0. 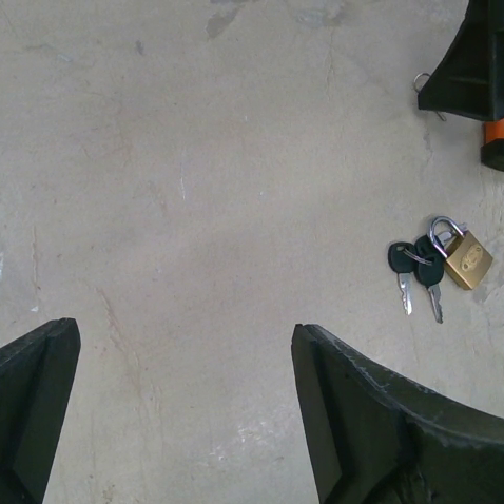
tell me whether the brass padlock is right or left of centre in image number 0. Right
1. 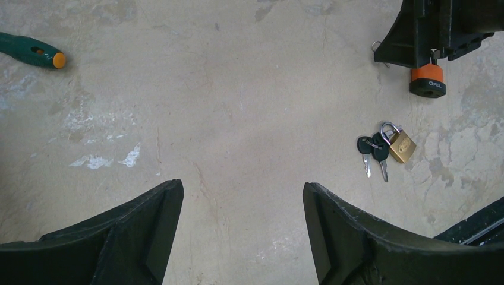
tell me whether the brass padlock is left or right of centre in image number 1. Right
